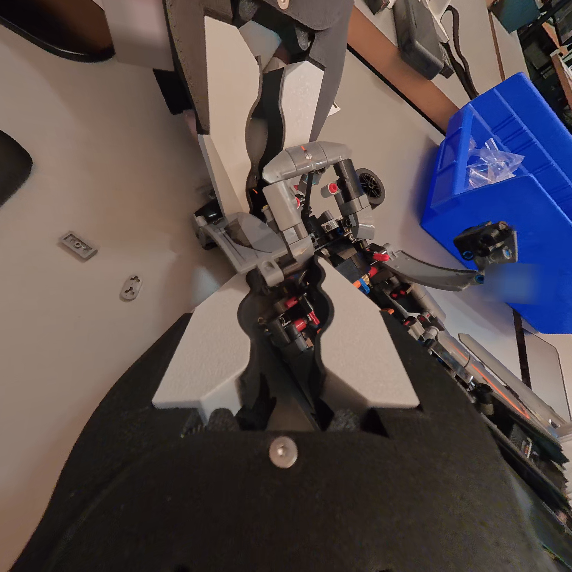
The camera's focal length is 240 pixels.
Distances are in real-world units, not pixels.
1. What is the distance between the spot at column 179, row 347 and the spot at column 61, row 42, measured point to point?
about 226 millimetres
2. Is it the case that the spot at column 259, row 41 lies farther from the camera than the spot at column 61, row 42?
no
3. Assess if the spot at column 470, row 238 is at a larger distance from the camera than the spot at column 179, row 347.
yes
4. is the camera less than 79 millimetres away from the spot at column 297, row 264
no
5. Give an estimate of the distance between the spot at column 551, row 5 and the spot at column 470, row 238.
about 1618 millimetres
